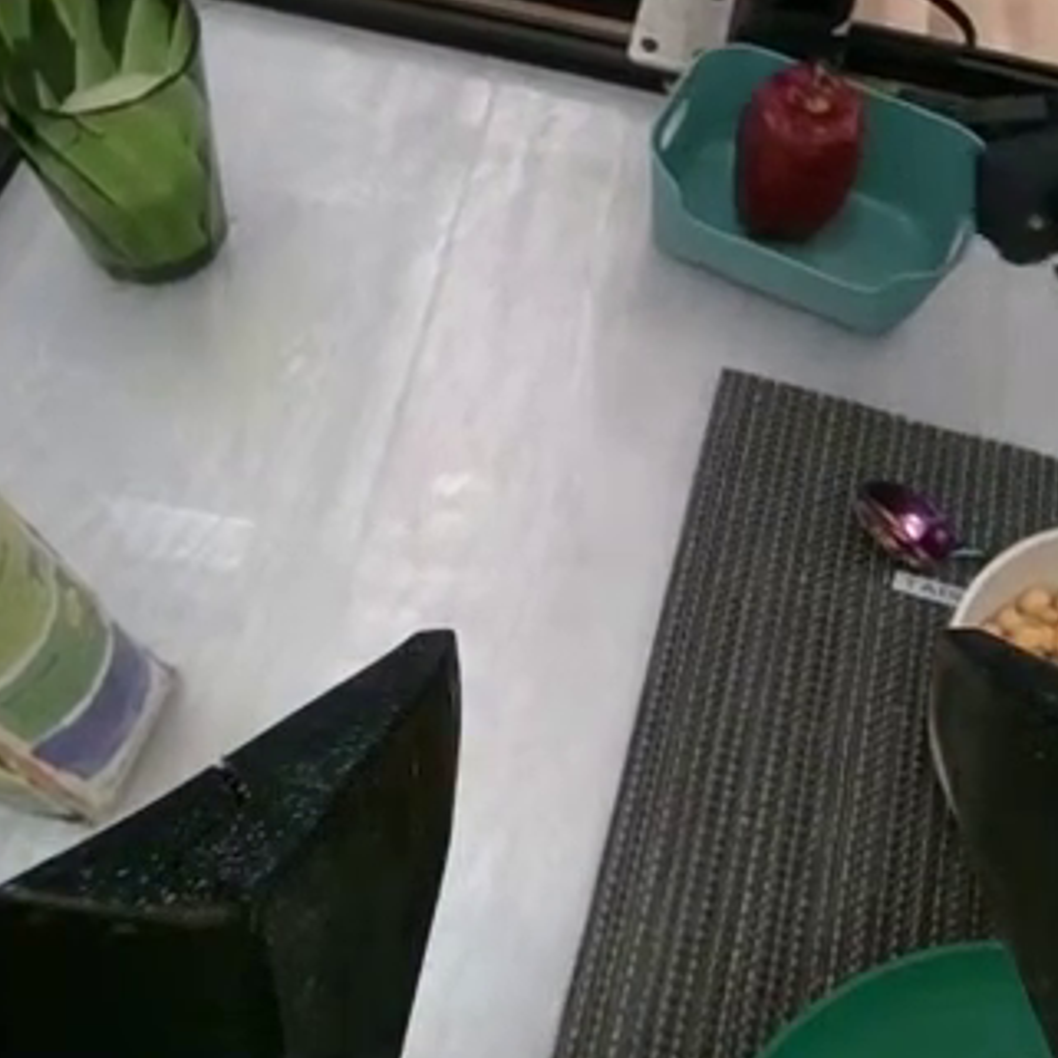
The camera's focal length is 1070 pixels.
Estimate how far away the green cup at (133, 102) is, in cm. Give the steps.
Real span ≈ 8.0 cm
Endpoints: (35, 167), (200, 58)
Span in the image = √((200 - 35)² + (167 - 58)²) = 198 px
Distance = focal length · real span / span in the image = 1070 · 8.0 / 198 = 43.2 cm
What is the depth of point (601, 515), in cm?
46.4
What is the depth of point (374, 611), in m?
0.433
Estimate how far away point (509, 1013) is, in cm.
36.9
